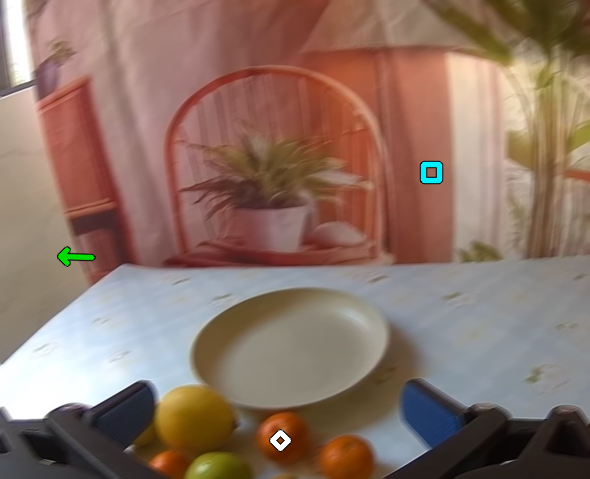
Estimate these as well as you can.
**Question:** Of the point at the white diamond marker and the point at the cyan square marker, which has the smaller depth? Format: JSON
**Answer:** {"value": "point at the white diamond marker"}

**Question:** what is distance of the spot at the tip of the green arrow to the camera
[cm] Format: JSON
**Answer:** {"value_cm": 96.8}

